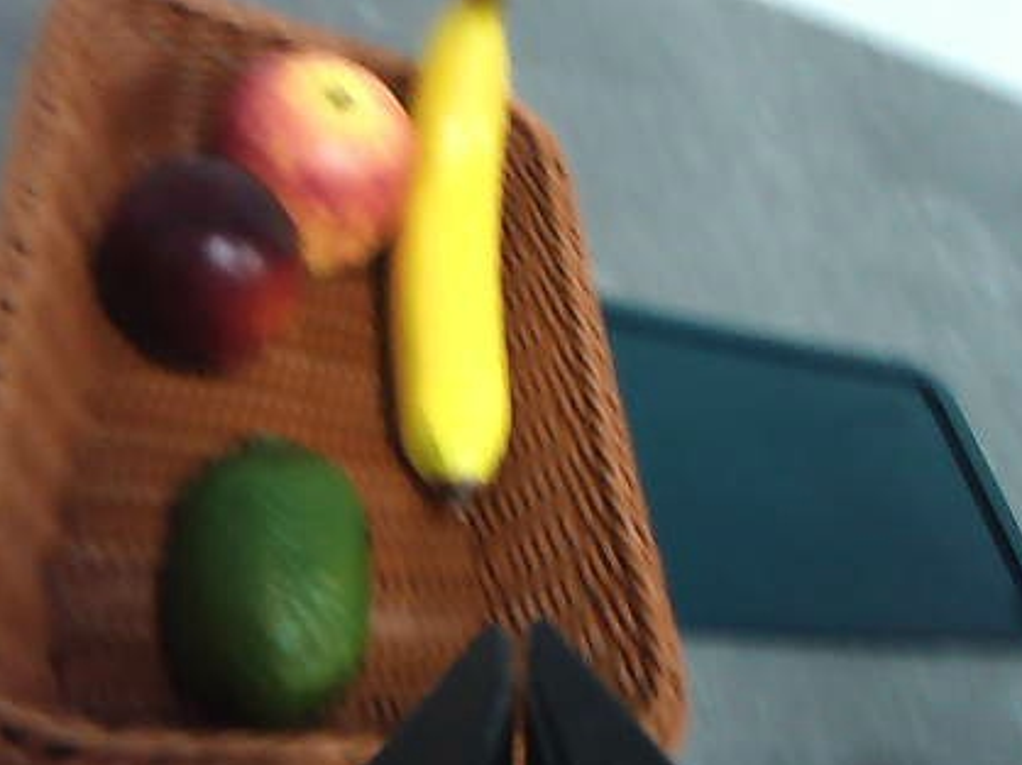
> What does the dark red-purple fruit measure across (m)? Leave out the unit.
0.059
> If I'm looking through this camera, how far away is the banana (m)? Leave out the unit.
0.388
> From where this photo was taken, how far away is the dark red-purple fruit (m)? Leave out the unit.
0.326
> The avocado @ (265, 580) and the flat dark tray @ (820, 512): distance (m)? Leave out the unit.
0.284
